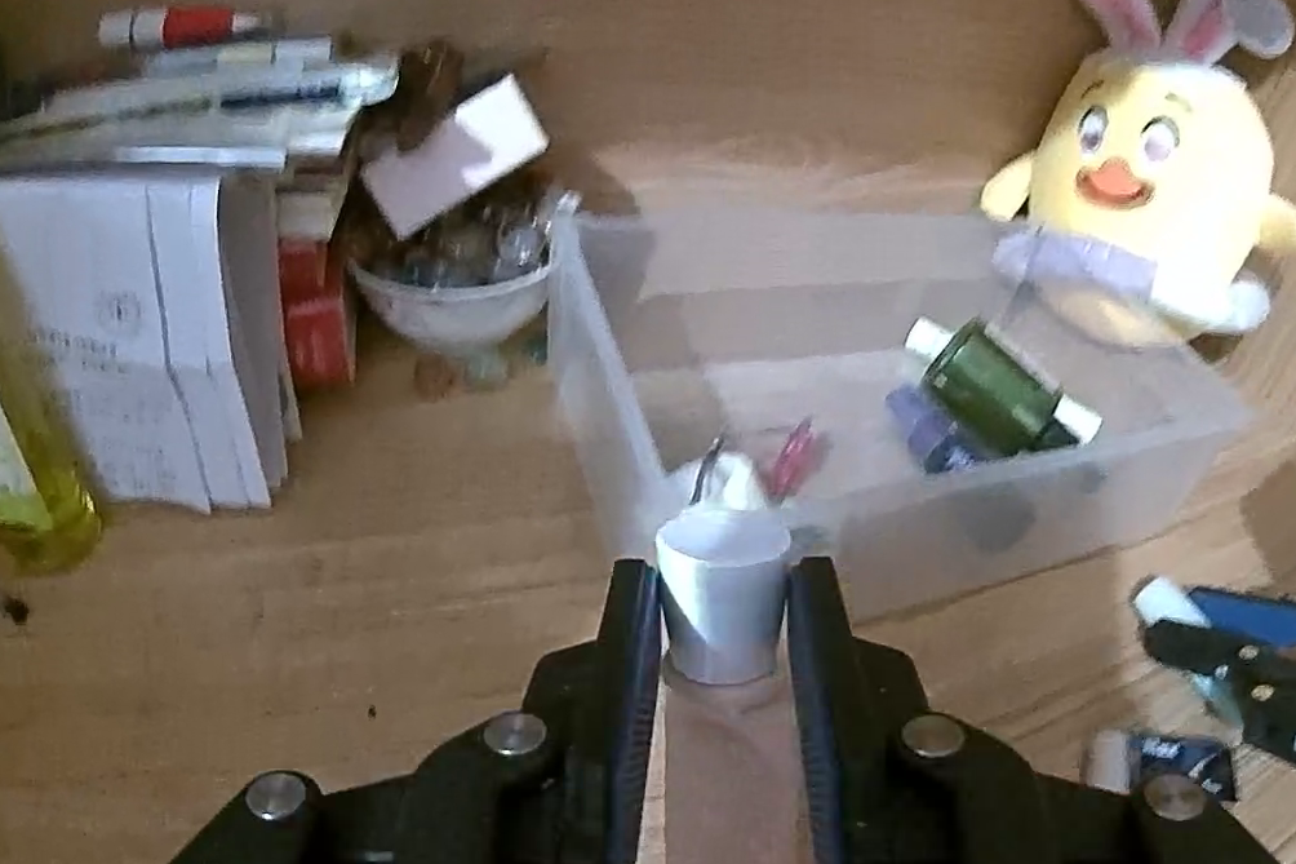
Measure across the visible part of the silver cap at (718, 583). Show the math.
Physical span ≈ 2.9 cm
Endpoints: (708, 684), (727, 508)
Span in the image = sqrt((727 - 708)^2 + (684 - 508)^2) = 177 px
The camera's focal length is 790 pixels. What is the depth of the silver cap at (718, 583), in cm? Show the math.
Distance = focal length * physical span / span in the image = 790 * 2.9 / 177 = 12.9 cm
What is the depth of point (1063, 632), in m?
0.279
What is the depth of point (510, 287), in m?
0.306
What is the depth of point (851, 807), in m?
0.071
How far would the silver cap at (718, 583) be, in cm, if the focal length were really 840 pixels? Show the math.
Distance = focal length * physical span / span in the image = 840 * 2.9 / 177 = 13.8 cm
